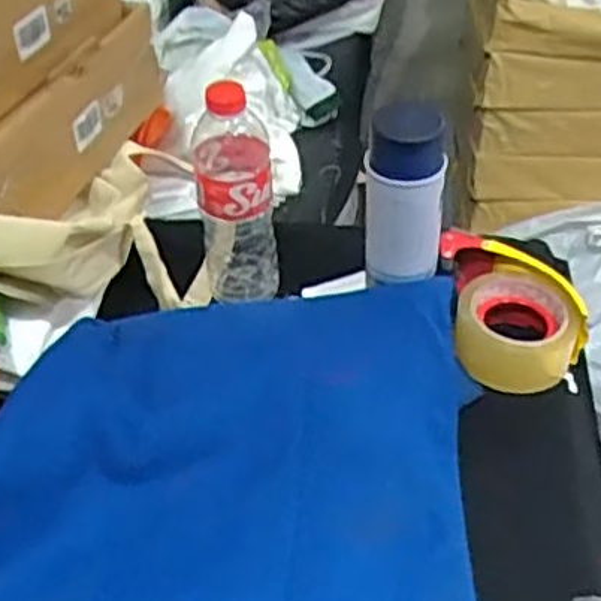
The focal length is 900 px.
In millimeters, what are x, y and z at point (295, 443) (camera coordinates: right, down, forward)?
(-4, 106, 673)

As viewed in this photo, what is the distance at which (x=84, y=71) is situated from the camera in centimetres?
74.0

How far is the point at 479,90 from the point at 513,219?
23.6cm

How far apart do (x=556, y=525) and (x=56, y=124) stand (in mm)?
495

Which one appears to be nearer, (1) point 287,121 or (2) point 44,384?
(2) point 44,384

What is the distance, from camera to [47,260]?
67.3 centimetres

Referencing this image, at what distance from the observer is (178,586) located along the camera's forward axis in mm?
598

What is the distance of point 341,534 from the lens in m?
0.632

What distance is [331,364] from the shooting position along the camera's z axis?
2.354 feet

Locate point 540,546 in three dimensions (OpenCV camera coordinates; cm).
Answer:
(17.2, 17.6, 64.1)

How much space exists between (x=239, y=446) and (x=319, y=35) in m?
0.882

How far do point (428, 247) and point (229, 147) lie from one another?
0.190m

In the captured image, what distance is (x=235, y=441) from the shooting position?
26.16 inches

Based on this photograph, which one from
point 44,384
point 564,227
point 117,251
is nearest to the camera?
point 44,384

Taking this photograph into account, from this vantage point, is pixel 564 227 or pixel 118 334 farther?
pixel 564 227

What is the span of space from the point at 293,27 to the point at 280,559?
93.5 centimetres

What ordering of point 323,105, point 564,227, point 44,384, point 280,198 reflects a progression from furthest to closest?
point 564,227 → point 323,105 → point 280,198 → point 44,384

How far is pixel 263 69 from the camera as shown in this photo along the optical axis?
111.1 centimetres

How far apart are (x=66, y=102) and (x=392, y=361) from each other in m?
0.335

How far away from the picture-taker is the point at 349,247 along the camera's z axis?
35.80 inches

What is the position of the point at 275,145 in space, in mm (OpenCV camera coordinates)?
(-28, -177, 1027)

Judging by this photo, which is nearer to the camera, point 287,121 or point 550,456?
point 550,456

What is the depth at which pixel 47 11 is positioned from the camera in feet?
2.351
